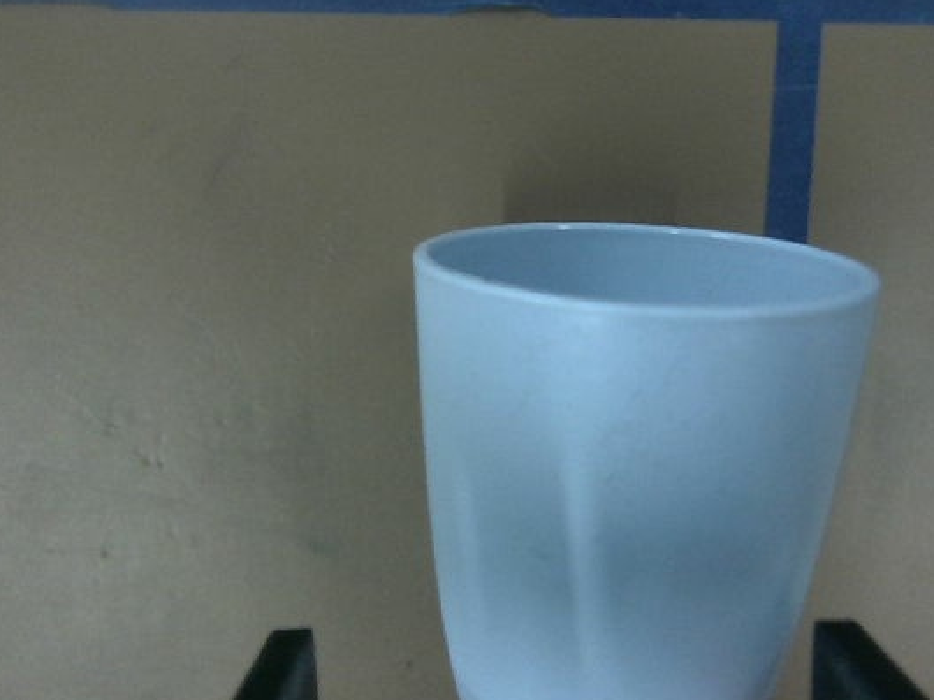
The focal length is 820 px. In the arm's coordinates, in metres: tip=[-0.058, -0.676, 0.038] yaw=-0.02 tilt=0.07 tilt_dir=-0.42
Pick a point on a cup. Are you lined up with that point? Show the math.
Cup: at (641, 389)
Where the gripper would land: (558, 643)
Gap right in the image ≈ 0.007 m
Gap up in the image ≈ 0.058 m
Image right, in the arm's axes = (cos(yaw), sin(yaw)) = (cos(-0.02), sin(-0.02)) = (1.000, -0.020)
Image up, in the arm's axes = (-sin(yaw), cos(yaw)) = (0.020, 1.000)
Move = gap right * image right + gap up * image up = 0.007 * (1.000, -0.020) + 0.058 * (0.020, 1.000) = (0.008, 0.058) m
Goal = tip + move = (-0.058, -0.676) + (0.008, 0.058) = (-0.050, -0.618) m
Length of the move = sqrt(0.008^2 + 0.058^2) = 0.059 m
Lined up (within 0.02 m)? 0.059 >= 0.02, so no
